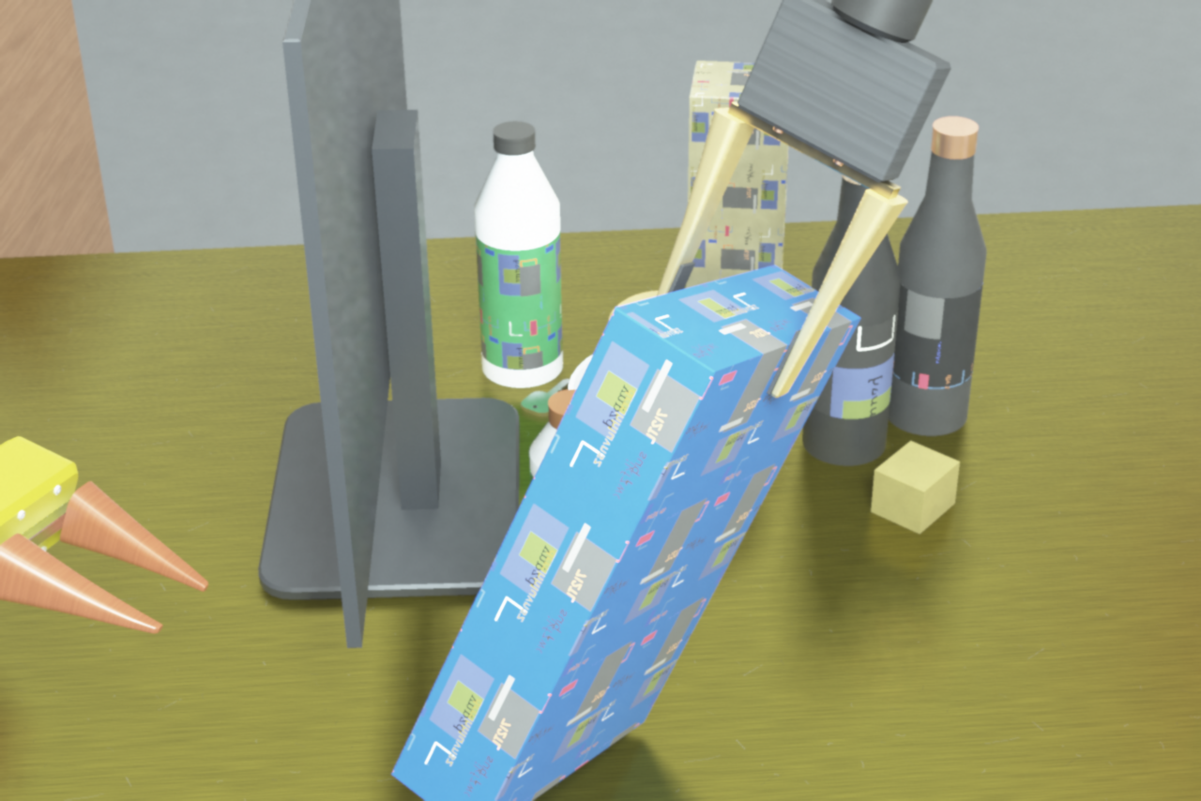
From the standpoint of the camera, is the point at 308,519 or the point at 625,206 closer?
the point at 308,519

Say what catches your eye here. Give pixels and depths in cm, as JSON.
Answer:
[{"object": "block", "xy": [915, 487], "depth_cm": 127.1}, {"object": "bottle", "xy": [518, 264], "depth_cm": 138.2}]

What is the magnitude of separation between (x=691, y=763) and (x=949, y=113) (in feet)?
8.56

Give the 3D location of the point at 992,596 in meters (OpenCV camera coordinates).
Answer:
(0.252, 0.126, 1.231)

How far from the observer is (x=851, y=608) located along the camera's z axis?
122.2 cm

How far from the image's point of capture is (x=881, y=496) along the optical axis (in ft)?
4.25

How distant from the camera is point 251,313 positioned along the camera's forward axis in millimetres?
1534

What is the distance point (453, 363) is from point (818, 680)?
17.27 inches

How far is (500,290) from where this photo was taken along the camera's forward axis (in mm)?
1397

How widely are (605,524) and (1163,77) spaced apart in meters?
3.05

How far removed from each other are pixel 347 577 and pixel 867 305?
445 millimetres

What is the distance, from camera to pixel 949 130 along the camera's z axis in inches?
50.18

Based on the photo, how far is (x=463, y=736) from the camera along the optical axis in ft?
3.12

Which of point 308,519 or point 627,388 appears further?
point 308,519

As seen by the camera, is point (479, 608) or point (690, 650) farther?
point (690, 650)

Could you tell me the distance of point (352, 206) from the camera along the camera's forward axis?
40.92 inches

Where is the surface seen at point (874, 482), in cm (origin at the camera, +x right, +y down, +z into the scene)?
(18.6, 5.6, 129.3)

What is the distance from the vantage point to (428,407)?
49.28 inches
